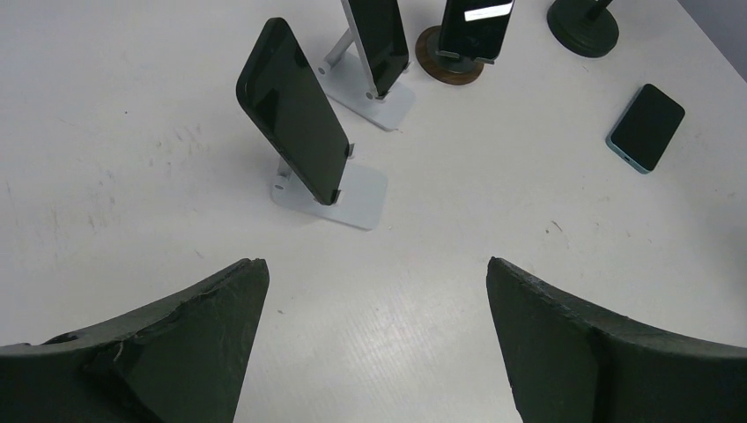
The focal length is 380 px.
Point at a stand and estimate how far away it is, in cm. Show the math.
Location: (346, 79)
Endpoints: (329, 53), (400, 122)
Apparent size = √((400 − 329)² + (122 − 53)²) = 99 px
Real size ≈ 10.6 cm
Distance = focal length × real size / apparent size = 380 × 10.6 / 99 = 40.7 cm
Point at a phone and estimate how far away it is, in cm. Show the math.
Location: (639, 138)
Endpoints: (624, 114), (668, 142)
Apparent size = √((668 − 624)² + (142 − 114)²) = 52 px
Real size ≈ 7.0 cm
Distance = focal length × real size / apparent size = 380 × 7.0 / 52 = 51.2 cm
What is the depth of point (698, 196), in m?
0.495
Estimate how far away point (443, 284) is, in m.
0.379
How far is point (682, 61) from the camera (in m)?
0.585
